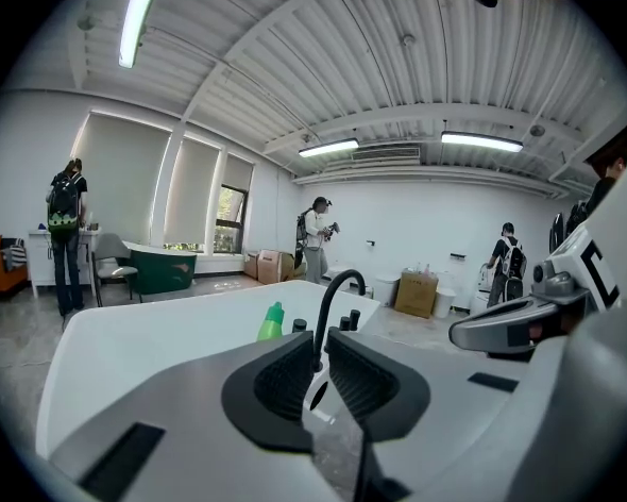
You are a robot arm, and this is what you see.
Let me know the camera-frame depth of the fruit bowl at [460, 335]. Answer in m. I'd need a view that shows the fruit bowl, and this one doesn't.
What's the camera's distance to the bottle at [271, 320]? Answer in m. 0.25 m
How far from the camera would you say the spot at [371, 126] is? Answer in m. 2.03 m
